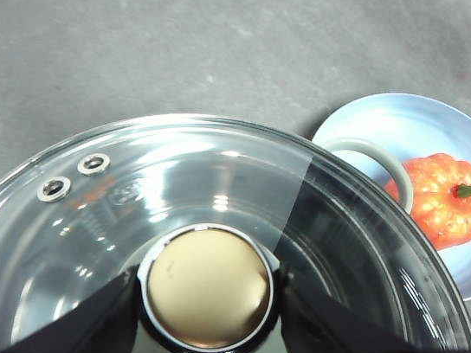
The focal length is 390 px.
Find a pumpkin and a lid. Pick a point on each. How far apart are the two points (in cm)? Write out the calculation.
Pumpkin: pixel (441, 197), depth ≈ 32.2 cm
Lid: pixel (98, 223), depth ≈ 21.5 cm
Difference across the image ≈ 25.1 cm
Depth difference = 32.2 − 21.5 = 10.7 cm
Straight-line distance = √(difference across the image² + depth difference²) = √(25.1² + 10.7²) = 27.3 cm
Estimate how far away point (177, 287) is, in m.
0.113
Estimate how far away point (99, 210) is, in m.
0.215
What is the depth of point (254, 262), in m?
0.117
